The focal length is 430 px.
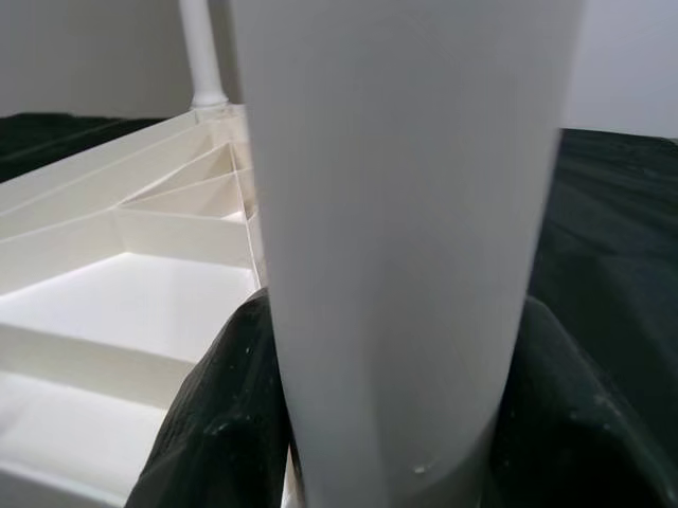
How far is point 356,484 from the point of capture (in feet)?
0.205

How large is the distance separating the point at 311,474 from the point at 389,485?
0.039 ft

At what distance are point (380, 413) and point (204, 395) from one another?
2.4 centimetres

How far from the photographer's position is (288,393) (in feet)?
0.209

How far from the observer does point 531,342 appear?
2.37 inches

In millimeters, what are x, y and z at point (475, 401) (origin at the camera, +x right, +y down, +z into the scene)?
(18, 21, 58)

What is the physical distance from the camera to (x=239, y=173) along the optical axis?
13.20 inches

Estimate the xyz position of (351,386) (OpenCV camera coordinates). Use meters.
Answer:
(0.002, 0.019, 0.057)

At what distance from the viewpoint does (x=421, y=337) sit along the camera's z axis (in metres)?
0.054

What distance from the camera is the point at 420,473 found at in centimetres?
6.1

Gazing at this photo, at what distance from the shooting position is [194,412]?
5.7 cm

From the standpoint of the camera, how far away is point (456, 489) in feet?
0.202

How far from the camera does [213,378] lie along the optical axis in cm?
6.0

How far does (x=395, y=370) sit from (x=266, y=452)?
0.068ft

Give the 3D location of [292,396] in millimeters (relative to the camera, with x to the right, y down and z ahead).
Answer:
(-7, 22, 63)

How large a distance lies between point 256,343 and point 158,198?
0.260 m

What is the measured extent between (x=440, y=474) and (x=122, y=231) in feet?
0.900
